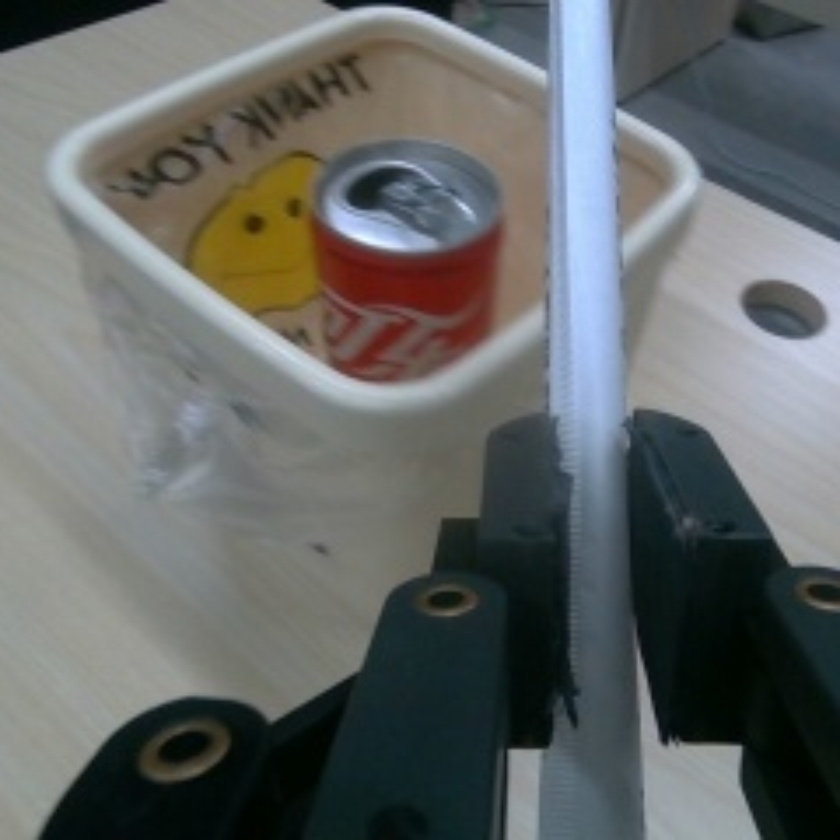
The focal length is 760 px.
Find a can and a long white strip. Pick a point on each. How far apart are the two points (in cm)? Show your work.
Can: at (404, 190), depth ~ 22.0 cm
Long white strip: at (589, 761), depth ~ 7.9 cm
Gap across the image ~ 11.0 cm
Depth gap = 22.0 - 7.9 = 14.1 cm
Straight-line distance = sqrt(gap across the image**2 + depth gap**2) = sqrt(11.0**2 + 14.1**2) = 17.9 cm
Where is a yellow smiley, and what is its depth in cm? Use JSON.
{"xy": [250, 257], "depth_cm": 30.2}
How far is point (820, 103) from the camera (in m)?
1.916
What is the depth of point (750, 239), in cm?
47.1
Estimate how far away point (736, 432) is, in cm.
37.1
